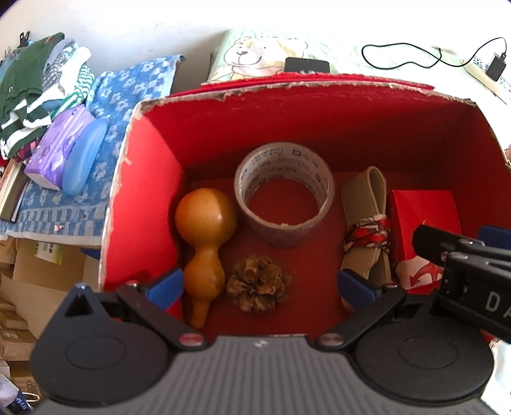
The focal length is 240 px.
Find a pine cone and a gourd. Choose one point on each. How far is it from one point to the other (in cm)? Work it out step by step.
Pine cone: pixel (258, 282), depth ≈ 18.1 cm
Gourd: pixel (204, 243), depth ≈ 19.5 cm
Offset across the image ≈ 5.4 cm
Depth offset = 19.5 - 18.1 = 1.4 cm
Distance = sqrt(offset across the image^2 + depth offset^2) = sqrt(5.4^2 + 1.4^2) = 5.6 cm
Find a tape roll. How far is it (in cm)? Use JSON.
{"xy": [284, 198], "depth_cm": 24.6}
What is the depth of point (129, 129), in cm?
13.5
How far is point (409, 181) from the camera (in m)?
0.243
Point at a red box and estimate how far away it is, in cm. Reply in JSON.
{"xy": [153, 179], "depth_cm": 16.9}
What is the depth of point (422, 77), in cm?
31.9
